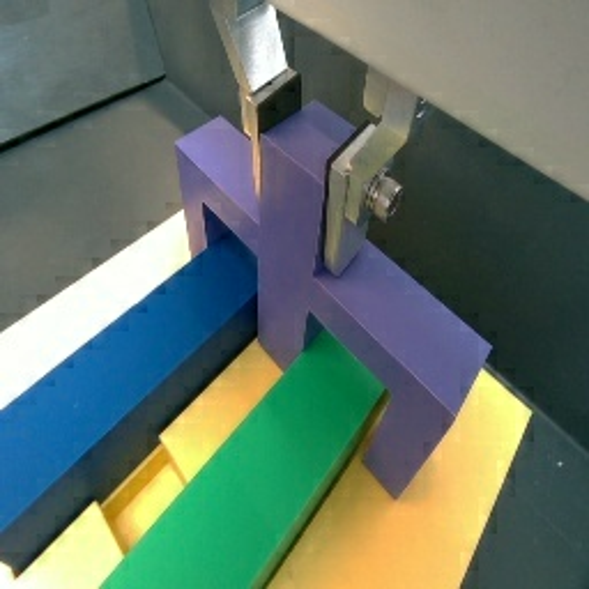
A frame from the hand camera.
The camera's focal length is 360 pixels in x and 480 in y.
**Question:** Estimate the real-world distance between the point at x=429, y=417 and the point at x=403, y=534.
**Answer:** ~6.2 centimeters.

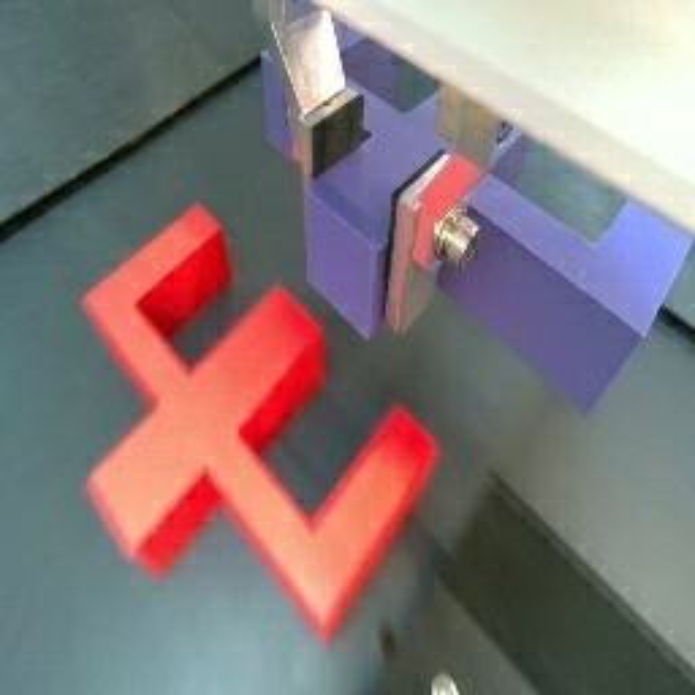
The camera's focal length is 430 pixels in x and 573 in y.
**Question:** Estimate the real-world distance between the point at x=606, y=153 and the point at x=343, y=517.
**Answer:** ~12.3 centimeters.

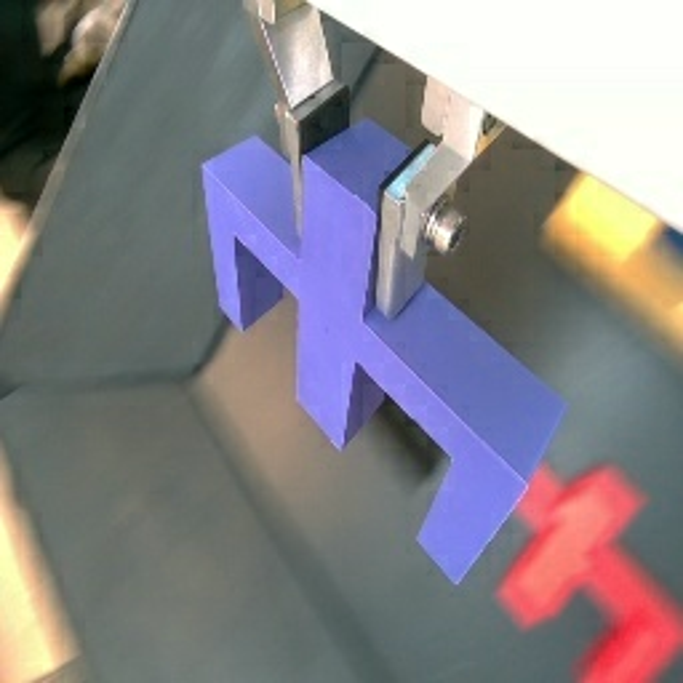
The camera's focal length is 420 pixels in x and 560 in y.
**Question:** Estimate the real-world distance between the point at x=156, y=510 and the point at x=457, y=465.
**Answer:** ~41.0 centimeters.

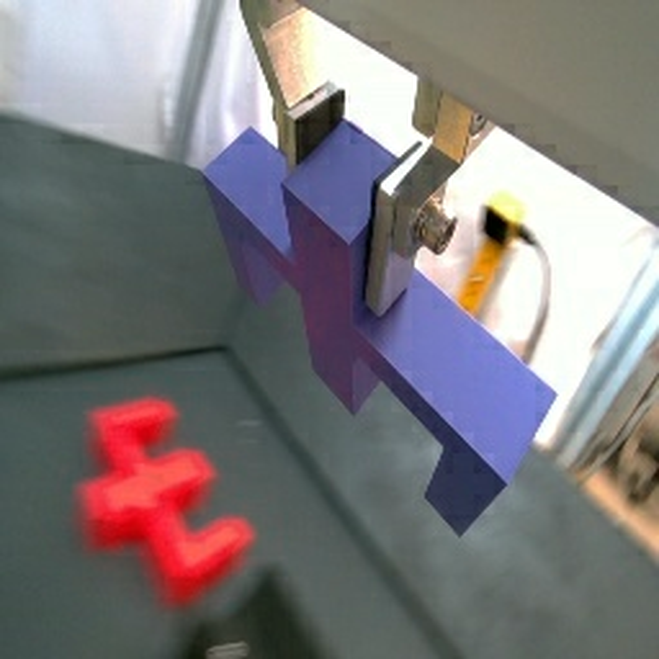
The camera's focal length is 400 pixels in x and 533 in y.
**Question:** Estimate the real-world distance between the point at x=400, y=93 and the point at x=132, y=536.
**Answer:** ~60.0 centimeters.

